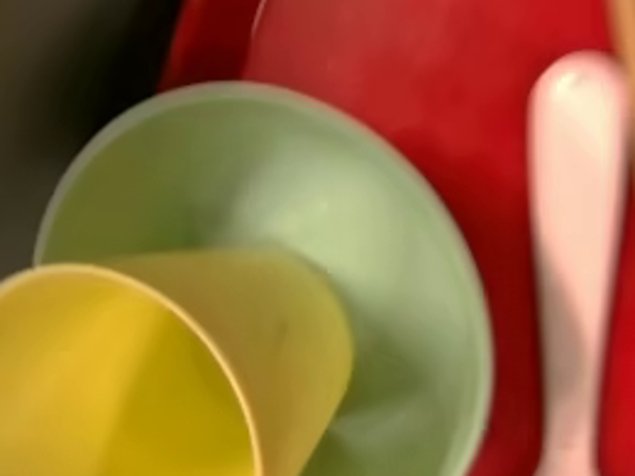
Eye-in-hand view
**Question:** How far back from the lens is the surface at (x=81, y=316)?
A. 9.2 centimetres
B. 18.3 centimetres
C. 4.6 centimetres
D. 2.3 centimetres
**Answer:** B

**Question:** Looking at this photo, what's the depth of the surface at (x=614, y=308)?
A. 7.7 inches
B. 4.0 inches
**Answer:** A

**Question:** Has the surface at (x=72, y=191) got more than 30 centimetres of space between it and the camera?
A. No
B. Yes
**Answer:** A

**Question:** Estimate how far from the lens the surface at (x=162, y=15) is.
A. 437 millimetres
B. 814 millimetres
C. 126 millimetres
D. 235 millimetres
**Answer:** D

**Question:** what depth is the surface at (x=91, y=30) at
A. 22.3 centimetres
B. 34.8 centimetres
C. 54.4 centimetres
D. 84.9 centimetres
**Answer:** A

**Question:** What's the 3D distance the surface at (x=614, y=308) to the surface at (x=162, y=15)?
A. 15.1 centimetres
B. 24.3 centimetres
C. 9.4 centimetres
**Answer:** A

